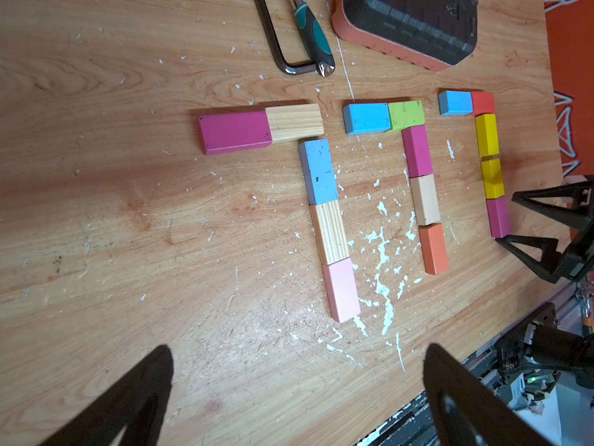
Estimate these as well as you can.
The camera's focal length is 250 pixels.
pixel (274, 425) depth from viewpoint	0.249 m.
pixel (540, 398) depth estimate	0.459 m.
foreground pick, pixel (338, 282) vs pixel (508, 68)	Pixel (338, 282).
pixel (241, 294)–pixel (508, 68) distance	0.573 m.
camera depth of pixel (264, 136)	0.226 m.
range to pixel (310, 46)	0.250 m.
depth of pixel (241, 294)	0.234 m.
